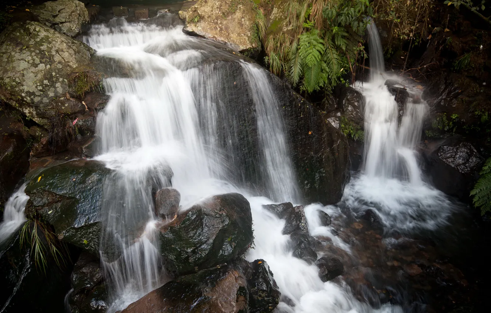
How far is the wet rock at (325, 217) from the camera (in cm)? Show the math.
Opposite edges: (321, 210), (325, 226)
Physical size ≈ 33.2 cm
Size in pixels = √((325 - 321)² + (226 - 210)²) = 16 px
Focal length ≈ 260 px
Depth = focal length · physical size / size in pixels = 260 · 33.2 / 16 = 539.5 cm
